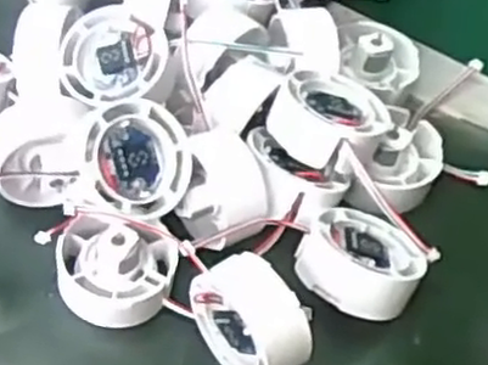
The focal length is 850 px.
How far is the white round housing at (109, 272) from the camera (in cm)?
38.8
